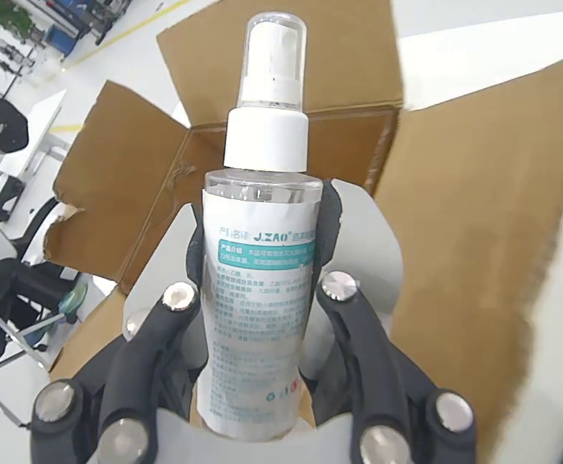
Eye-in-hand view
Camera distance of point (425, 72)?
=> approx. 0.447 metres
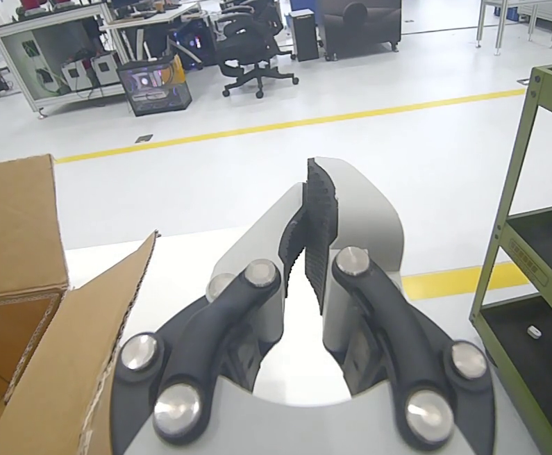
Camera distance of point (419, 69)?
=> approx. 2.642 metres
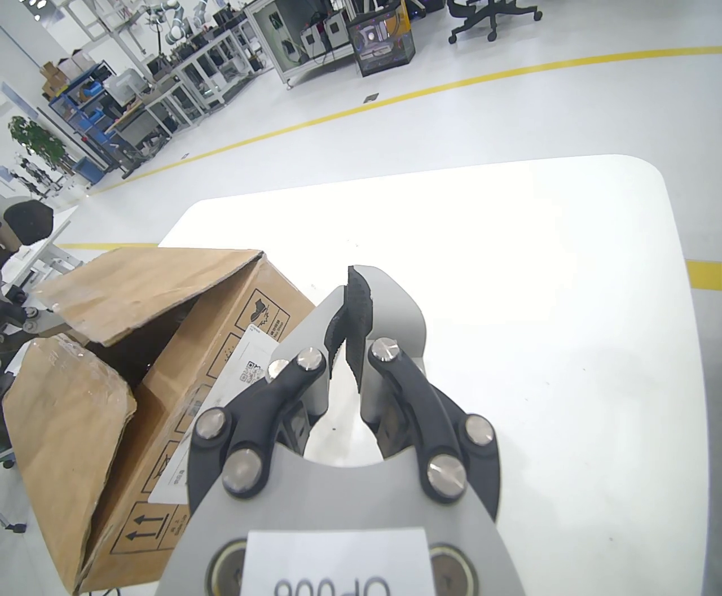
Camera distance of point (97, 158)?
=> approx. 4.408 metres
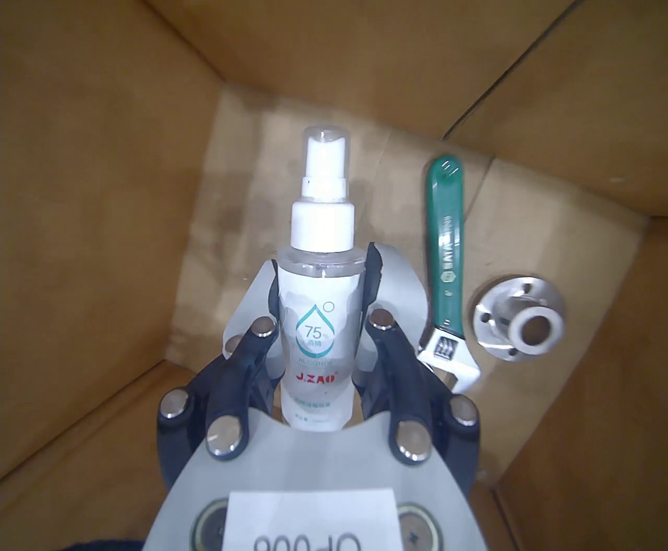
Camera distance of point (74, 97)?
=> approx. 0.087 metres
